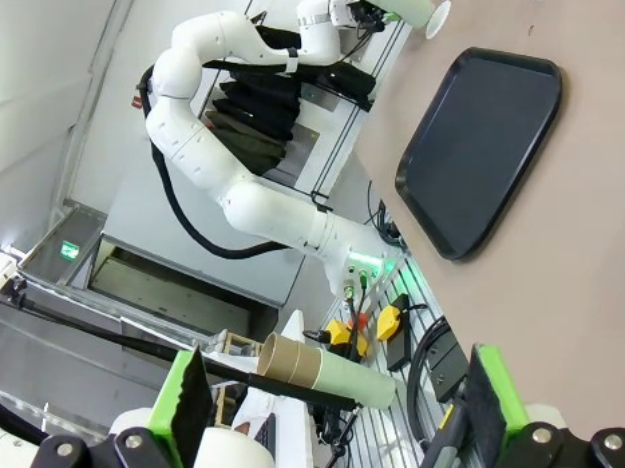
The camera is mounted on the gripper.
Give the depth of the spot at <99, 39> relative to the camera. Answer in a sentence.
The estimated depth of the spot at <99, 39> from the camera is 3.71 meters.
I want to know how far the spot at <99, 39> is from the spot at <254, 289>. Answer in a sentence.
The actual distance between the spot at <99, 39> and the spot at <254, 289> is close to 2.82 meters.
what depth is the spot at <142, 465> at
Answer in a sentence.
The depth at the spot at <142, 465> is 0.09 meters.
